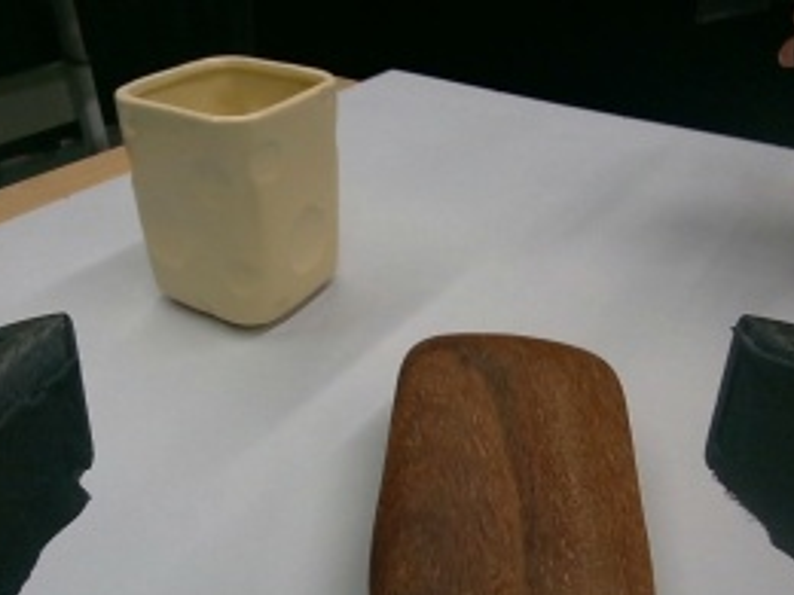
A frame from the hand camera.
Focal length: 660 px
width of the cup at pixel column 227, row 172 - 9.6 centimeters.
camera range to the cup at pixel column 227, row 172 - 27.9 centimeters.
